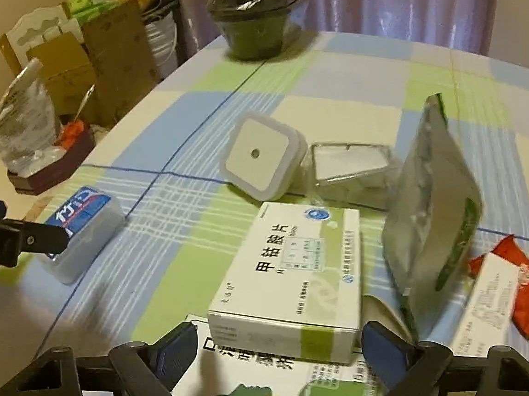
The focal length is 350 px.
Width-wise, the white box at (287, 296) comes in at 71 millimetres.
